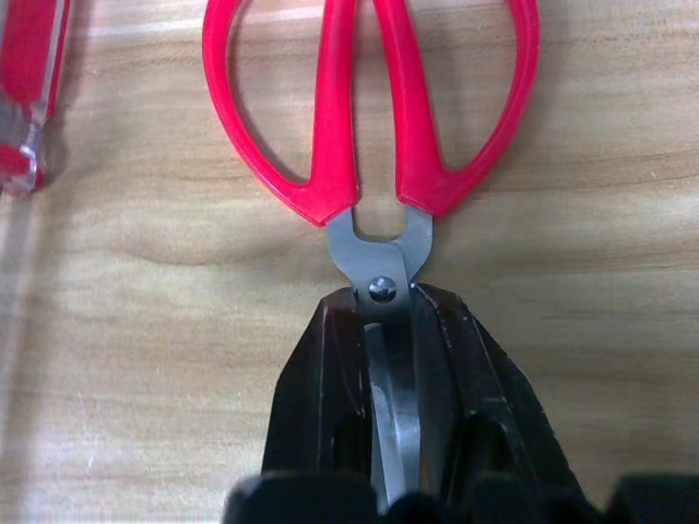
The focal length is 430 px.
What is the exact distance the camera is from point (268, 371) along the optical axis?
0.11 meters

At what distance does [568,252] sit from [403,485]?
0.07m

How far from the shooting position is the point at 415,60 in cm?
11.7

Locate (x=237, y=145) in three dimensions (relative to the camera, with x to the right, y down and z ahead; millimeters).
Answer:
(-30, -32, 117)

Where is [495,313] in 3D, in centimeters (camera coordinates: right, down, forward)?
(3.6, 1.2, 10.5)

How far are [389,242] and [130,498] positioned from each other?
3.71 inches

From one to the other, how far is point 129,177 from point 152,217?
0.01m

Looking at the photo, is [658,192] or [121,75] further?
[121,75]

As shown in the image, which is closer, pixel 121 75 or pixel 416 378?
pixel 416 378

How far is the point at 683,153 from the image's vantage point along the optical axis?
0.11m

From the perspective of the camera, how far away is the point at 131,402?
0.12 meters

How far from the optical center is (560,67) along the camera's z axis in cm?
11.6

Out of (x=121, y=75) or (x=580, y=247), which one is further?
(x=121, y=75)

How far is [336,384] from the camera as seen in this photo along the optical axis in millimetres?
68

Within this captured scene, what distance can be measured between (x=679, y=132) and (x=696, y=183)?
1.4 centimetres

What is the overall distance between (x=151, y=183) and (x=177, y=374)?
0.180 feet

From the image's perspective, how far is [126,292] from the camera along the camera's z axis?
120 millimetres

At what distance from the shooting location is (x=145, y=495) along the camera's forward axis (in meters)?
0.11

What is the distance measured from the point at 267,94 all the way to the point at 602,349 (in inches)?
4.42

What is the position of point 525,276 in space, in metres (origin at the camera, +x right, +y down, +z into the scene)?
(0.045, 0.003, 0.108)

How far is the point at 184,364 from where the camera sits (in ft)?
0.38
